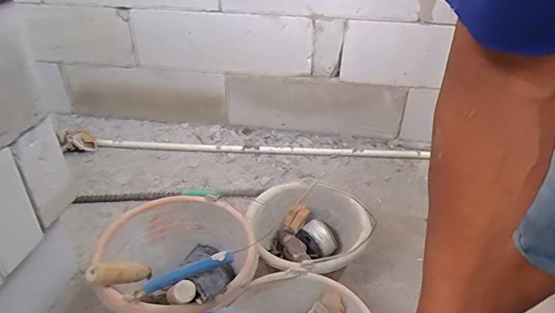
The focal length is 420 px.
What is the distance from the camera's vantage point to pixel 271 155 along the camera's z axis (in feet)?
4.493

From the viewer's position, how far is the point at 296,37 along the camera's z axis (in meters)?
1.288

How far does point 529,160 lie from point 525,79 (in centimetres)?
5.8

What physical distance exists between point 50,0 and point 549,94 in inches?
61.24

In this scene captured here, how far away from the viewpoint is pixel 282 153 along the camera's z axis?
137.2cm

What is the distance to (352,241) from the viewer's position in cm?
88.8

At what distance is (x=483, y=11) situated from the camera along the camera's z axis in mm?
262

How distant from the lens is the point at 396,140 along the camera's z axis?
1.433 meters

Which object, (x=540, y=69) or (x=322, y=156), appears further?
(x=322, y=156)

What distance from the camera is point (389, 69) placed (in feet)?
4.324

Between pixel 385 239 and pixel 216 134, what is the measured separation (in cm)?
69.4

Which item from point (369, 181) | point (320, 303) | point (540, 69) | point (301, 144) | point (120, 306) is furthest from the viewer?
point (301, 144)

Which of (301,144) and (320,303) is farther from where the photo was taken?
(301,144)

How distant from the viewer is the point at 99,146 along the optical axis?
1.361 meters

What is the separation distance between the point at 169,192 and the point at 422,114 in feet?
2.737

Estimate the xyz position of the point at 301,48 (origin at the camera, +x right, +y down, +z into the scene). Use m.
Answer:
(0.075, -0.339, 1.310)

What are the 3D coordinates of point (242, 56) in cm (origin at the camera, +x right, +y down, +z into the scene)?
(-11.6, -32.5, 136.0)

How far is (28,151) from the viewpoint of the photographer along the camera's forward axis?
0.694m

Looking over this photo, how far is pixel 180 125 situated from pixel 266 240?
736 mm

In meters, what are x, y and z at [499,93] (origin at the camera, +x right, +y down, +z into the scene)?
(0.154, -0.044, 0.290)

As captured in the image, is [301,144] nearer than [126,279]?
No

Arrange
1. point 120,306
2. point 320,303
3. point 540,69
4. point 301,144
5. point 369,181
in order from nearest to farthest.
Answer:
point 540,69 → point 120,306 → point 320,303 → point 369,181 → point 301,144

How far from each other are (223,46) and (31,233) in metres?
0.834
